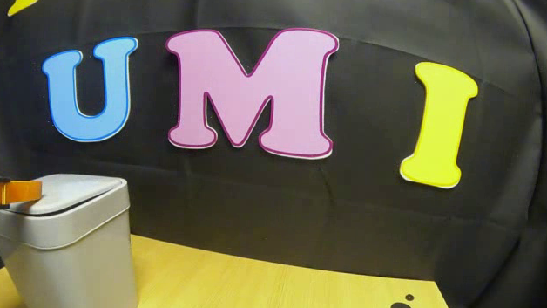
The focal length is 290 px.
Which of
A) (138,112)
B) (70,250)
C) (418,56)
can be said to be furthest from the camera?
(138,112)

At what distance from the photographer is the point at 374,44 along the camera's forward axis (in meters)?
0.533

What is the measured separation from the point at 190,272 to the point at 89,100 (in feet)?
1.905

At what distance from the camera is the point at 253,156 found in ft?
2.001

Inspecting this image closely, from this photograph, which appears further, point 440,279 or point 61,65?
point 440,279

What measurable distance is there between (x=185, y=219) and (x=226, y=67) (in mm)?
447

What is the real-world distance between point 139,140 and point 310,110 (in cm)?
40.9

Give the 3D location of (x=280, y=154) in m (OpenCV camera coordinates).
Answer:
(0.014, 0.000, 0.600)

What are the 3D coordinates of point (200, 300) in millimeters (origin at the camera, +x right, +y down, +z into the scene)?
(-149, 356, 505)

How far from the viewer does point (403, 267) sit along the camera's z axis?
0.647 metres

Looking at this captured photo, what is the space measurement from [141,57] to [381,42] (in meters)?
0.535

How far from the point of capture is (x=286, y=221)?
2.122 ft

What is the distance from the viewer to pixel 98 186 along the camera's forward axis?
1.226 feet

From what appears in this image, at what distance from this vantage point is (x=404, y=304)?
0.553 metres

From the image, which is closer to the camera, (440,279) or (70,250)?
(70,250)

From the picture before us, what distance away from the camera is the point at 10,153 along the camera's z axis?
1.998ft

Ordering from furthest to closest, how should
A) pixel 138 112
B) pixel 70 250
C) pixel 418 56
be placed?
1. pixel 138 112
2. pixel 418 56
3. pixel 70 250

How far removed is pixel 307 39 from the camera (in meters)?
0.538

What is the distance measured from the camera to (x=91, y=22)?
1.829 ft

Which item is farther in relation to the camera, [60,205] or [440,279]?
[440,279]

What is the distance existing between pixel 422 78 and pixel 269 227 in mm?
543

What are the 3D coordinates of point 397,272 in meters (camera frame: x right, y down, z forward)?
(0.363, 0.339, 0.652)

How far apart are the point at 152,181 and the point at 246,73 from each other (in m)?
0.380
